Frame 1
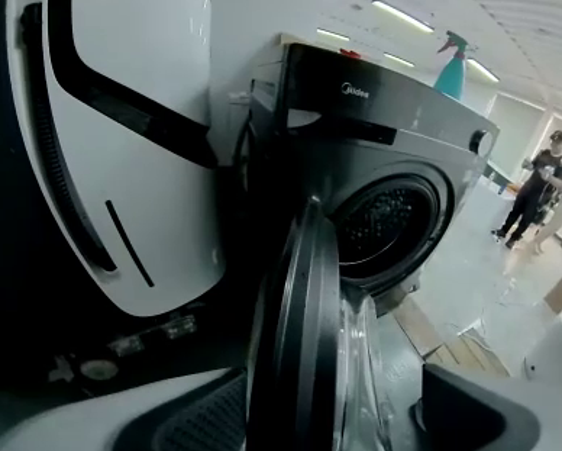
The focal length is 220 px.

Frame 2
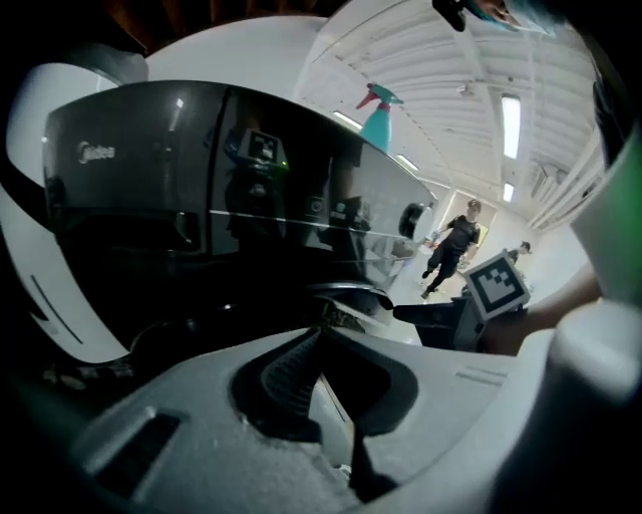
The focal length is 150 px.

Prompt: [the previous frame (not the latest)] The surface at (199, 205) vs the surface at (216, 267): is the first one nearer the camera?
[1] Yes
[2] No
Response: 1

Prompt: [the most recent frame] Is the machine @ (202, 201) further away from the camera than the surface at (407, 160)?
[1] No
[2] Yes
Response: 1

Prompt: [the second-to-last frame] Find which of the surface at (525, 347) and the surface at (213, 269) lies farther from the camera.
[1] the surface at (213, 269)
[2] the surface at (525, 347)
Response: 2

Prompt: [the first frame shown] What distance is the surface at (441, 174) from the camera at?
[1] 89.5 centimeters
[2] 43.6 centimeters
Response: 2

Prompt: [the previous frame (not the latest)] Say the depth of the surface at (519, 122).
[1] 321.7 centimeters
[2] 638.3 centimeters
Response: 1

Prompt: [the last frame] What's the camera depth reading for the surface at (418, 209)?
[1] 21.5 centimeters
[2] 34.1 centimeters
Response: 1

